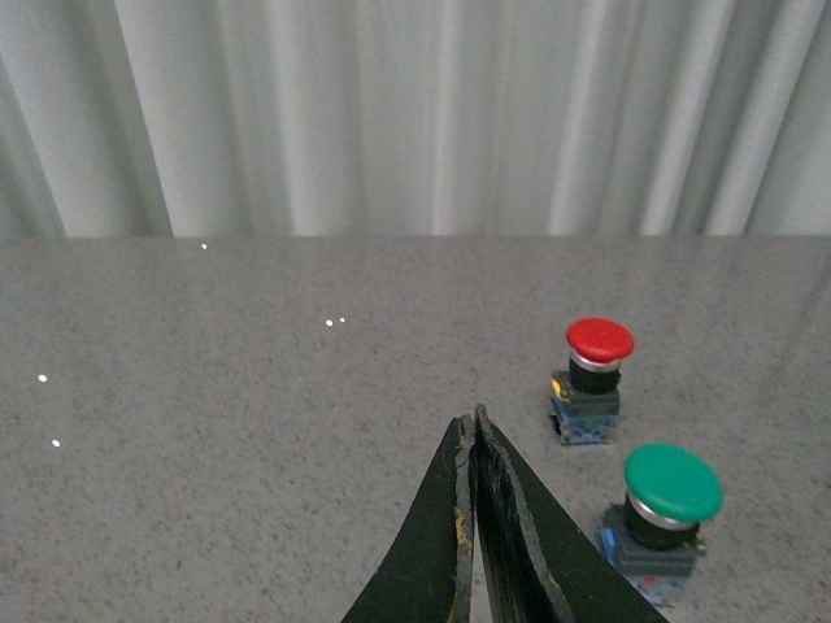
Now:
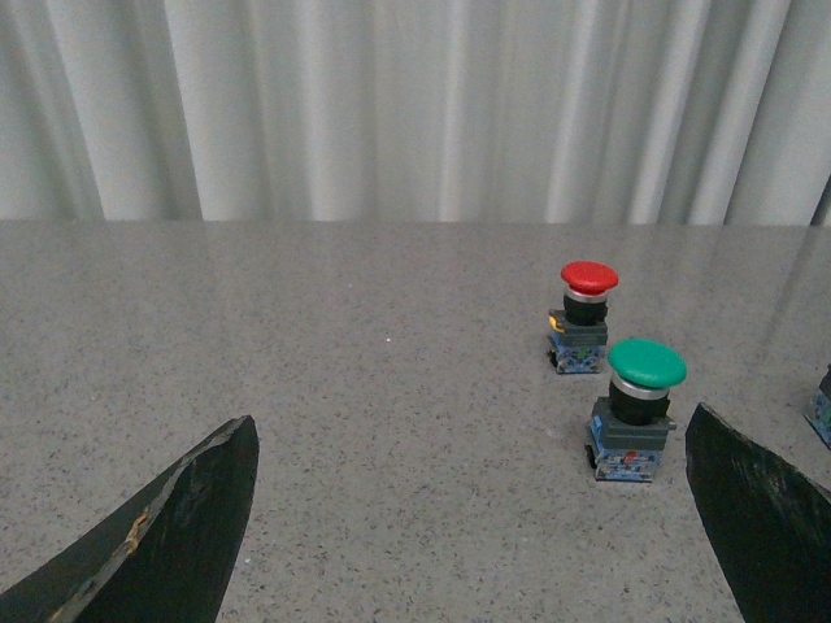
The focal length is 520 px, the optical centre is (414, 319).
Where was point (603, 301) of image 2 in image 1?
[615, 369]
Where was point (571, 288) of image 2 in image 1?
[579, 354]
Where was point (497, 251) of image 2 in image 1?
[495, 273]
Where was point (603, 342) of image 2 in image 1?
[614, 411]
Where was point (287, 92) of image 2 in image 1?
[260, 97]
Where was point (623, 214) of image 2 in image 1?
[634, 223]
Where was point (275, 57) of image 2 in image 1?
[245, 58]
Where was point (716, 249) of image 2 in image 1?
[735, 267]
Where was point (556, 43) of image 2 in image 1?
[559, 38]
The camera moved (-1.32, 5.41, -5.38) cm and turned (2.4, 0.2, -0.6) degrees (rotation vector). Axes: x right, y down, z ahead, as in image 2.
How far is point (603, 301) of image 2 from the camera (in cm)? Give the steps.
Match in image 1: (615, 369)
Lens distortion: small
Without the rotation = (615, 369) rotated by (-2.4, -0.2, 0.6) degrees = (613, 393)
Shift in y = 393 - 301 = 92 px
Pixels from centre = 393 - 319 = 74 px
Depth = (focal length · move down - pixels from centre · move ahead) / shift = (520 · 5.41 - 74 · (-5.38)) / 92 = (2813.2 - (-398.12)) / 92 = 3211.32 / 92 = 34.9 cm
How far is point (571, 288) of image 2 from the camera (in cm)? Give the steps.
Match in image 1: (579, 354)
Lens distortion: small
Without the rotation = (579, 354) rotated by (-2.4, -0.2, 0.6) degrees = (577, 378)
Shift in y = 378 - 288 = 90 px
Pixels from centre = 378 - 319 = 59 px
Depth = (focal length · move down - pixels from centre · move ahead) / shift = (520 · 5.41 - 59 · (-5.38)) / 90 = (2813.2 - (-317.42)) / 90 = 3130.62 / 90 = 34.8 cm
